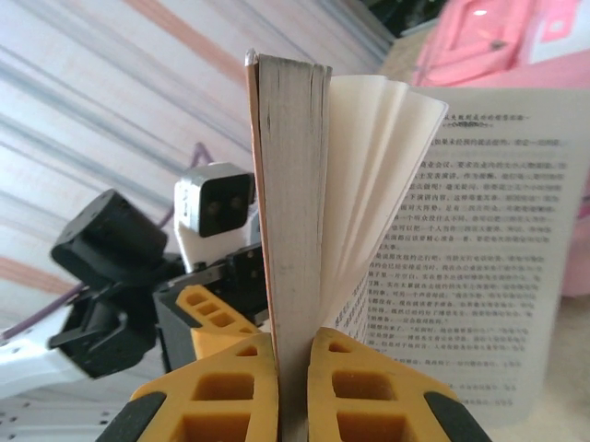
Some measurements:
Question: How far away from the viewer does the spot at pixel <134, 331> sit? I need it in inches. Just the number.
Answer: 11.8

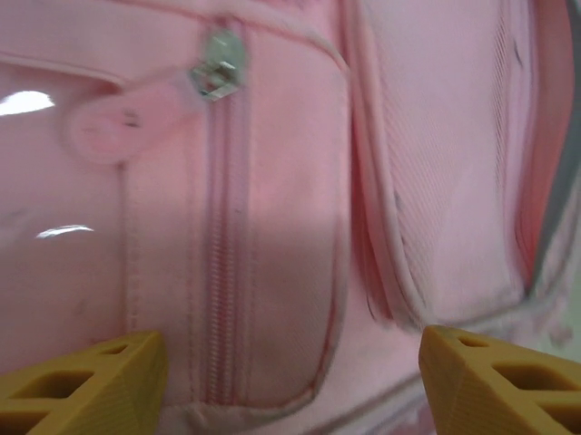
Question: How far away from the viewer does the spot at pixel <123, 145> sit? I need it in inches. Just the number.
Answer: 3.2

